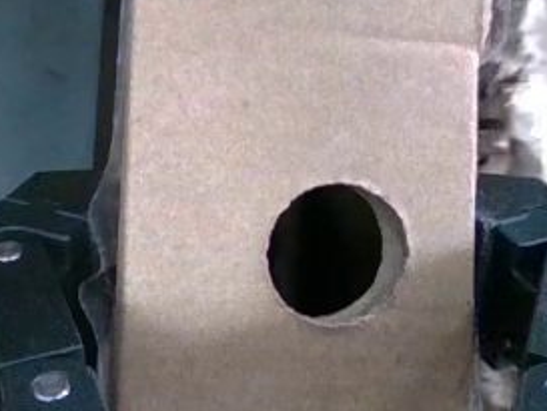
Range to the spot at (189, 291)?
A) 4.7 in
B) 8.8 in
A) 4.7 in
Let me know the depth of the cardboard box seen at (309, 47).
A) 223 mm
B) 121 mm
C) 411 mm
B) 121 mm
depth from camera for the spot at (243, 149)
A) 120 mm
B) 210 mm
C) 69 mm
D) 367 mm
A) 120 mm
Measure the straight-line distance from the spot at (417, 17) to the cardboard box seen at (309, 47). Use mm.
17 mm
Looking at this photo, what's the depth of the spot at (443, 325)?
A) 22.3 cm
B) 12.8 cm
B) 12.8 cm
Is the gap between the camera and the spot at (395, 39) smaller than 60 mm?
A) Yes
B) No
B) No
